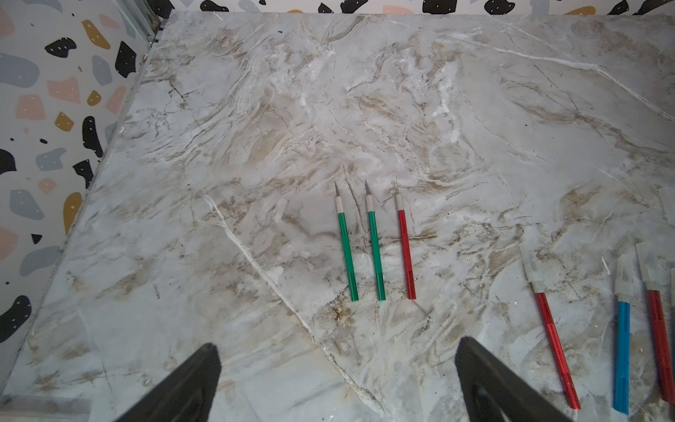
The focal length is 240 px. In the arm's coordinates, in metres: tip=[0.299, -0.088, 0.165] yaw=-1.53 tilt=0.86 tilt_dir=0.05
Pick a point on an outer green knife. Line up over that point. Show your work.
Outer green knife: at (338, 199)
Going straight down, the gripper lands at: (335, 335)
Error right in the image ~ 0.005 m
Error up in the image ~ 0.140 m
Image right, in the arm's axes = (cos(yaw), sin(yaw)) = (cos(-1.53), sin(-1.53)) = (0.041, -0.999)
Image up, in the arm's axes = (-sin(yaw), cos(yaw)) = (0.999, 0.041)
Move = error right * image right + error up * image up = 0.005 * (0.041, -0.999) + 0.140 * (0.999, 0.041) = (0.140, 0.001) m
New position = tip + move = (0.299, -0.088) + (0.140, 0.001) = (0.439, -0.087) m
Distance to move = sqrt(0.140**2 + 0.001**2) = 0.140 m
Lined up already (within 0.02 m)? 0.140 >= 0.02, so no
